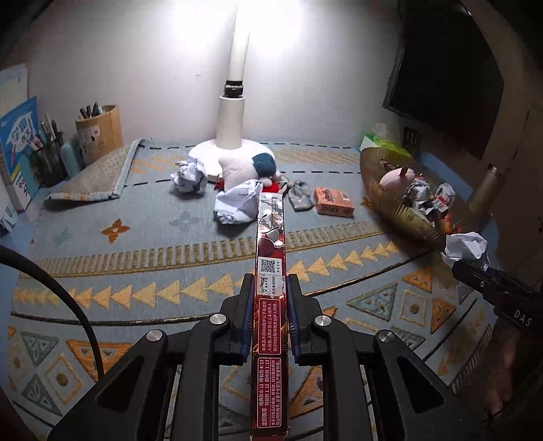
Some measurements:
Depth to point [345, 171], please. 0.416m
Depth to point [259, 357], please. 0.076m
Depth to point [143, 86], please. 0.282m
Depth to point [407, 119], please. 0.482m
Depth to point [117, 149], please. 0.286m
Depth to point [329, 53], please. 0.330m
